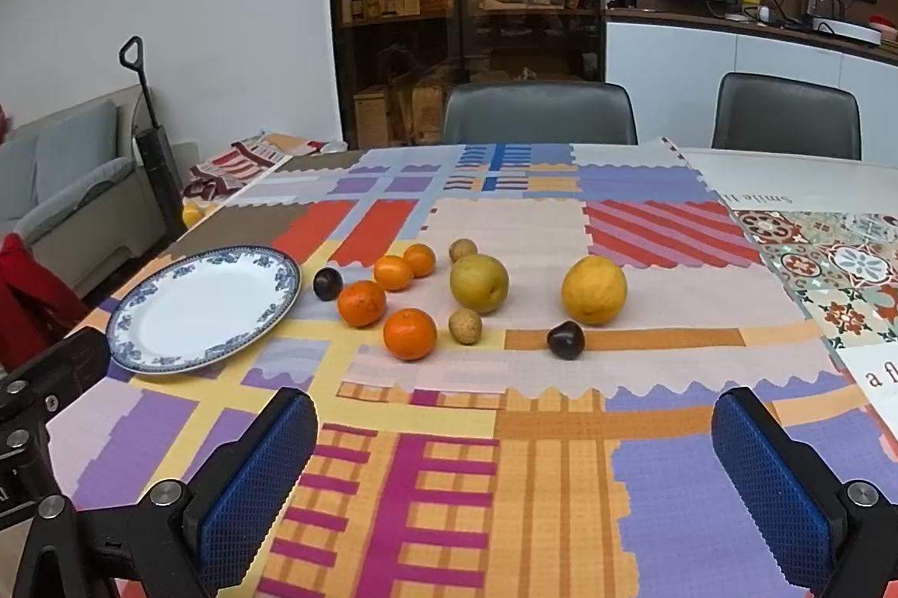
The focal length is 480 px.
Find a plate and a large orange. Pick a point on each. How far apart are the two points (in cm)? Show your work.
Plate: pixel (211, 304), depth ≈ 41.1 cm
Large orange: pixel (410, 335), depth ≈ 34.4 cm
Gap across the image ≈ 22.8 cm
Depth gap = 41.1 - 34.4 = 6.7 cm
Total distance = √(gap across the image² + depth gap²) = √(22.8² + 6.7²) = 23.8 cm
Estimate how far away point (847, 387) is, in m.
0.293
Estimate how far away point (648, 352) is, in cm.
35.6
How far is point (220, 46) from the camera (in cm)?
164.0
